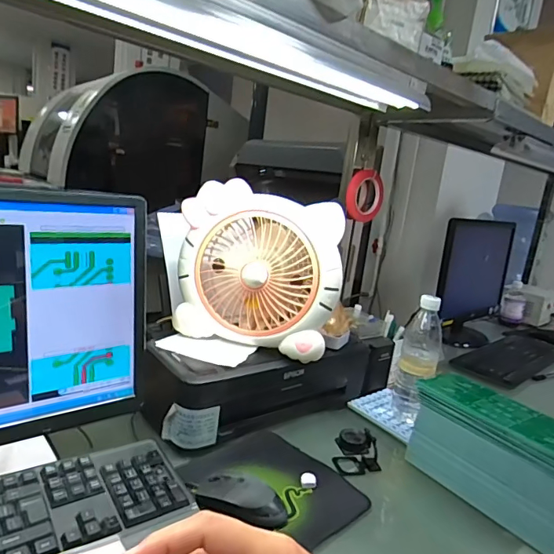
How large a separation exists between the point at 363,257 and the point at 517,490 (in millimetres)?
1526

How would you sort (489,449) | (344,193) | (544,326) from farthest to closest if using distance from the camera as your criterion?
(544,326) > (344,193) > (489,449)

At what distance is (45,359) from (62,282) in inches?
3.75

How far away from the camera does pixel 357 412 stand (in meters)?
0.83

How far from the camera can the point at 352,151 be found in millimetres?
996

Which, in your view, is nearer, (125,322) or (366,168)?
(125,322)

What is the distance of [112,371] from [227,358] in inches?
6.61

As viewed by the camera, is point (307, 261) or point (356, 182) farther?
point (356, 182)

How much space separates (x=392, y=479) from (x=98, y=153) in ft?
7.99

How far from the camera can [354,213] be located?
1013 millimetres

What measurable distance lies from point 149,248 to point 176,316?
0.517 ft

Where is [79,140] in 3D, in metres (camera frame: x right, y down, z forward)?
(-1.142, -0.792, 2.623)

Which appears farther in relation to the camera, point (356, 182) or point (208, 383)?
point (356, 182)

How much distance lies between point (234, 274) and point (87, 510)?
1.260 feet

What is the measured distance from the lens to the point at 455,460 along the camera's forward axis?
650 mm

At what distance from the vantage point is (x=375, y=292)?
2051 millimetres

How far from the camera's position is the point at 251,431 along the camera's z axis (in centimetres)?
71.9

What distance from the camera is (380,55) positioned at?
1.899 ft

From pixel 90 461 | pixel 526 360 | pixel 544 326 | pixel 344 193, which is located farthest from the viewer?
pixel 544 326

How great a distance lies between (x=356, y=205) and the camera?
3.366 ft

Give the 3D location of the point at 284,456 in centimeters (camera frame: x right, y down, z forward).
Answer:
(1.1, 27.0, 68.2)

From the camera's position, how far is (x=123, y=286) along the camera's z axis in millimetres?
600

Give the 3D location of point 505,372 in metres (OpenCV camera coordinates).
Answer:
(0.637, 0.266, 1.263)
